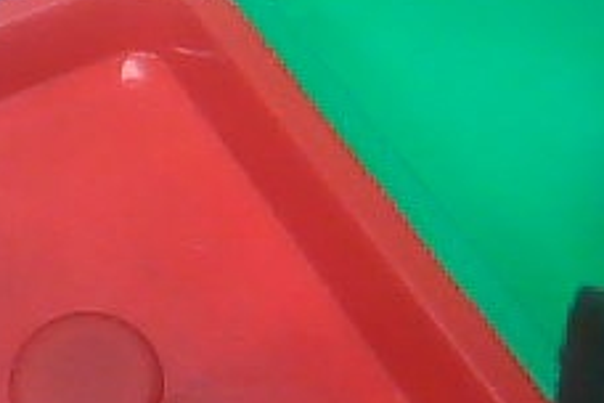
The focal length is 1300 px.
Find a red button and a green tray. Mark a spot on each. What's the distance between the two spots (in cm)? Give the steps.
Red button: at (83, 377), depth ≈ 32.0 cm
Green tray: at (483, 1), depth ≈ 51.3 cm
Gap in the image plane ≈ 17.7 cm
Depth gap = 51.3 - 32.0 = 19.3 cm
Distance = sqrt(gap in the image plane^2 + depth gap^2) = sqrt(17.7^2 + 19.3^2) = 26.2 cm
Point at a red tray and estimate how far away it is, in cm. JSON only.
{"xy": [83, 144], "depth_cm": 45.9}
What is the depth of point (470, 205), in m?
0.450
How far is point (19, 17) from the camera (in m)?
0.457
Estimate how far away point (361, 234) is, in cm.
41.0
